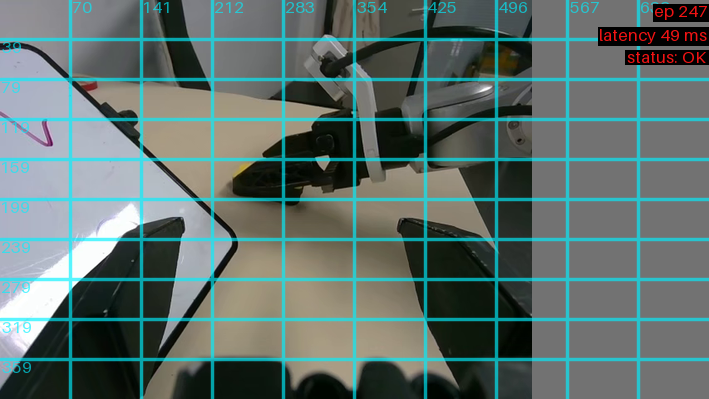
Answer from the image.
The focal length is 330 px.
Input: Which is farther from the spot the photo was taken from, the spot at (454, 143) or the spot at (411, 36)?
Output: The spot at (454, 143).
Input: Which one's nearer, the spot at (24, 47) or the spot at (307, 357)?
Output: The spot at (307, 357).
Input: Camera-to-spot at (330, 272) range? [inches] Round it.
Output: About 9 in.
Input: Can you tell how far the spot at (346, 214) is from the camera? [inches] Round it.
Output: About 12 in.
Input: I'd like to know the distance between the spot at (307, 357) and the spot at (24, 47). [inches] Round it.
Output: About 10 in.
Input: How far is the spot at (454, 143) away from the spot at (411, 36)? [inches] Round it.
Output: About 3 in.
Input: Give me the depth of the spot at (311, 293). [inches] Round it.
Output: About 9 in.
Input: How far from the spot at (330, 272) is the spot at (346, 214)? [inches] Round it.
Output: About 3 in.
